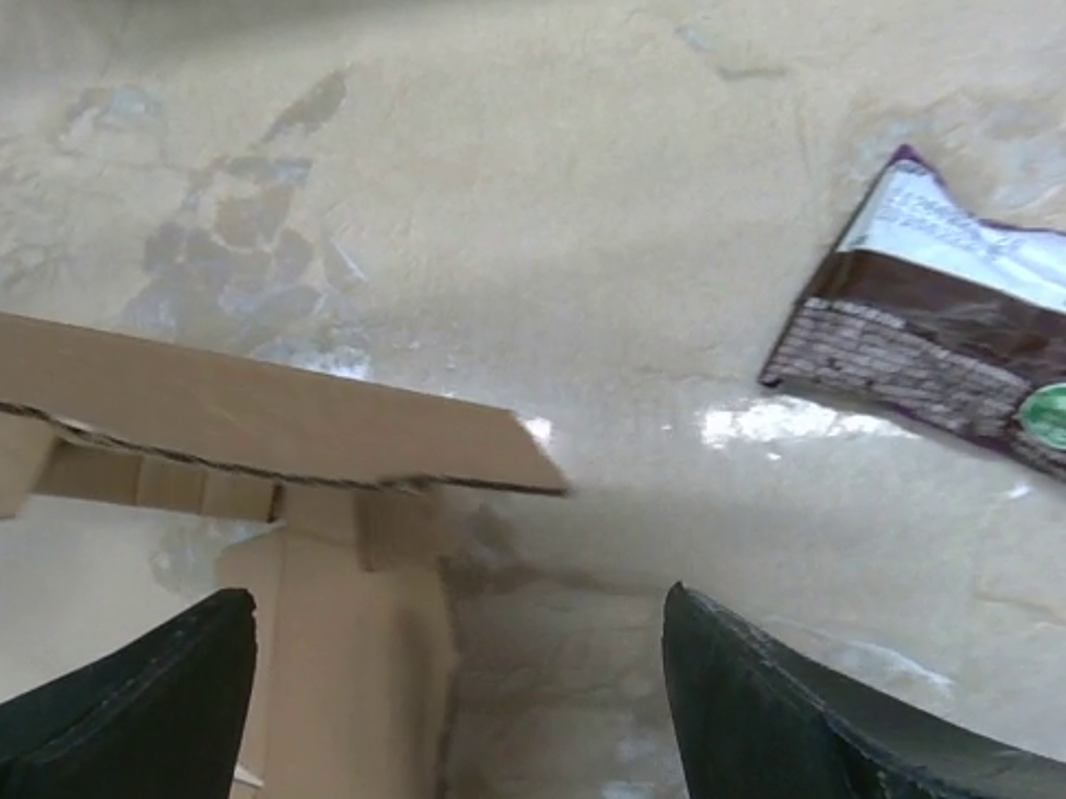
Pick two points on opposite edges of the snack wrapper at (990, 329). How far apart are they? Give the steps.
Real size ~ 4.4 cm
Edges: (954, 435), (1025, 230)
Size in the image = sqrt((1025 - 954)**2 + (435 - 230)**2) = 217 px
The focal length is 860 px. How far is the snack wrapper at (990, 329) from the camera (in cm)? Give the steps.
Distance = focal length * real size / size in the image = 860 * 4.4 / 217 = 17.4 cm
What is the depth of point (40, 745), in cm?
8.0
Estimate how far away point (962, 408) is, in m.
0.19
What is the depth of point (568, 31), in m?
0.24
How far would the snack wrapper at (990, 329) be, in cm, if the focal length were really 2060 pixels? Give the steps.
Distance = focal length * real size / size in the image = 2060 * 4.4 / 217 = 41.8 cm
